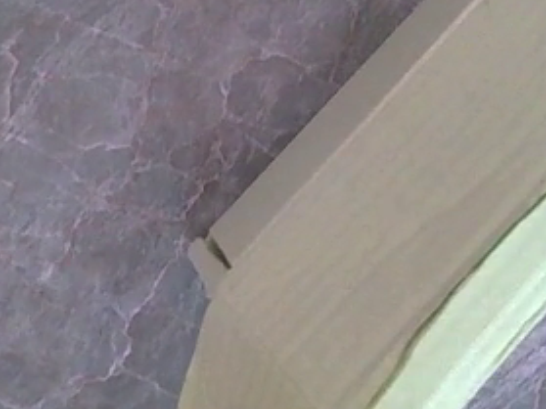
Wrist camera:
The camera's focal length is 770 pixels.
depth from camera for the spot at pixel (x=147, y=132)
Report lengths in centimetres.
21.1 centimetres
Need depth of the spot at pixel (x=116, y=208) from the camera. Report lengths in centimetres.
21.1 centimetres
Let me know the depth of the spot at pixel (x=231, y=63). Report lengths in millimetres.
213 millimetres
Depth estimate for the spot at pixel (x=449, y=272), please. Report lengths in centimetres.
8.3 centimetres
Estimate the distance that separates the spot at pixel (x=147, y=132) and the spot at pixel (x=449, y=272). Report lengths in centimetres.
14.1 centimetres
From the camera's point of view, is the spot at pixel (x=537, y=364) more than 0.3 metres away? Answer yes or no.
no
